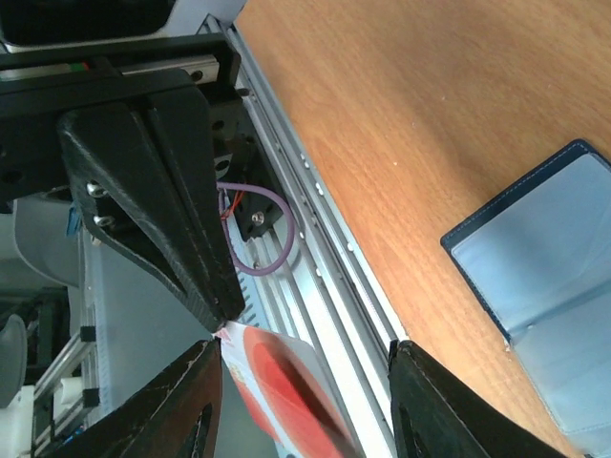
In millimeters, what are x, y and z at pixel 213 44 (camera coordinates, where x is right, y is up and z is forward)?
(-36, 73, 149)

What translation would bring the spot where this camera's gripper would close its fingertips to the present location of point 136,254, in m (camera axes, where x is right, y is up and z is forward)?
(-0.064, 0.023, 0.048)

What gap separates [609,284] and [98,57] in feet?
0.828

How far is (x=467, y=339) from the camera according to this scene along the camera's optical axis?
0.805 feet

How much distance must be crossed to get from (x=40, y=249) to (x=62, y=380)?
28.1cm

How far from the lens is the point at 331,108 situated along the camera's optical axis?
372mm

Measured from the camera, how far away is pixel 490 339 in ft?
0.774

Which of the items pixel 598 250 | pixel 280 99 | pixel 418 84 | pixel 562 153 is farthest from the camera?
pixel 280 99

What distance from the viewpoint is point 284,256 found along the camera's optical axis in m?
0.368

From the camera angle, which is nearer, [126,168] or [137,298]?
[126,168]

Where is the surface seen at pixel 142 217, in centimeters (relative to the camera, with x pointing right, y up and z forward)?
(-5.0, 0.3, 11.6)

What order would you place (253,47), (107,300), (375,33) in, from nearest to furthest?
(375,33) < (253,47) < (107,300)

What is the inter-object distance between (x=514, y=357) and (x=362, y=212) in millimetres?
155

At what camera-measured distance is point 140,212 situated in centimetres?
11.5

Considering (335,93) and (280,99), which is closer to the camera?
(335,93)

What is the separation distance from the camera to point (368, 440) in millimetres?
280

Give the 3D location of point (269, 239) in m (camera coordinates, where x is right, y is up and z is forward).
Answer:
(-0.035, -0.014, 0.397)

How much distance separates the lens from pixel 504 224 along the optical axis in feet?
0.761

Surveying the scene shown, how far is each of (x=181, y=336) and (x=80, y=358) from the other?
14.68 inches

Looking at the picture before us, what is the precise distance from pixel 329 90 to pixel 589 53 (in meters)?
0.215

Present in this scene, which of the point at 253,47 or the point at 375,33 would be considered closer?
the point at 375,33

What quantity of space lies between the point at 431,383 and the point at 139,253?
0.381 ft

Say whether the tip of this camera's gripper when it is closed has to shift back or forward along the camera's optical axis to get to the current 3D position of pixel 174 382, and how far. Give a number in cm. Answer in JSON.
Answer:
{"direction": "back", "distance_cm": 2.6}

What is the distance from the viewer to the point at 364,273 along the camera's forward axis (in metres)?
0.314

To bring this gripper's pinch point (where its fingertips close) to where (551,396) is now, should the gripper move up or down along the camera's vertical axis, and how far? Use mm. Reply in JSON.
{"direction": "down", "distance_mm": 54}

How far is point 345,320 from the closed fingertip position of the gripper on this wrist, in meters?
0.227

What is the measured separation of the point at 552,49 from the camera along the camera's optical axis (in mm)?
240
